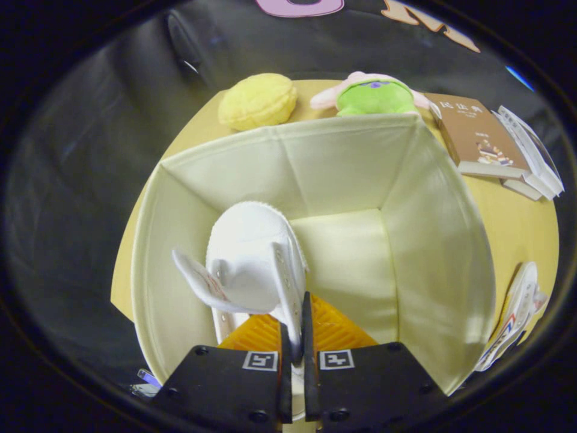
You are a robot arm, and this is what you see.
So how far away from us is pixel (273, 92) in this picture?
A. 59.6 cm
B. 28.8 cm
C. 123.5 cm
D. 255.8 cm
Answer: B
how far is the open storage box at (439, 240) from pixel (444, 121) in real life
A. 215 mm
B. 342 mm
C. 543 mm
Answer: B
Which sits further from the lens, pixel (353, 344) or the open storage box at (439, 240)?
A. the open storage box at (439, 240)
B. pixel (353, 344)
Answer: A
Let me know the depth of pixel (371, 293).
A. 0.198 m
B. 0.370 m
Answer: A
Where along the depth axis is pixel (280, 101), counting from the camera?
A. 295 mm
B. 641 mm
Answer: A
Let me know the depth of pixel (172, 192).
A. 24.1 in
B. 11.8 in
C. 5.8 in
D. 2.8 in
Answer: C
